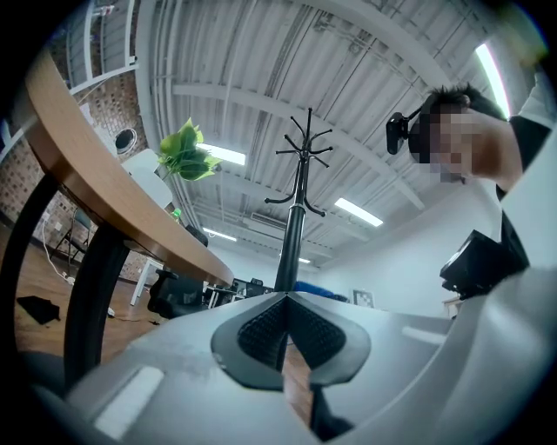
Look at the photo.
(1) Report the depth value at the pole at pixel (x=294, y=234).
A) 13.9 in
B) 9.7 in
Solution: A) 13.9 in
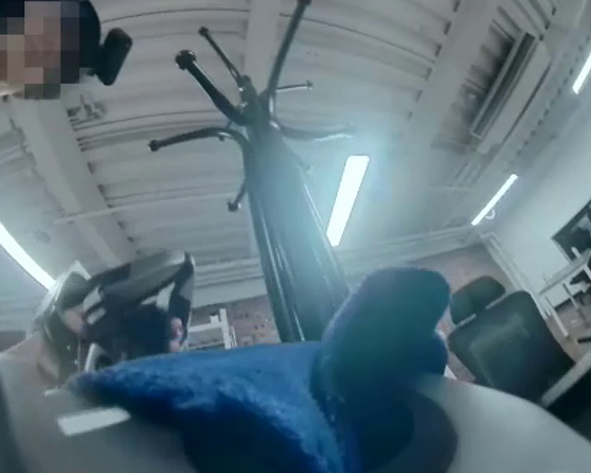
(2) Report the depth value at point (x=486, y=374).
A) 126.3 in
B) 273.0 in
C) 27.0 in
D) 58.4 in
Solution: C) 27.0 in
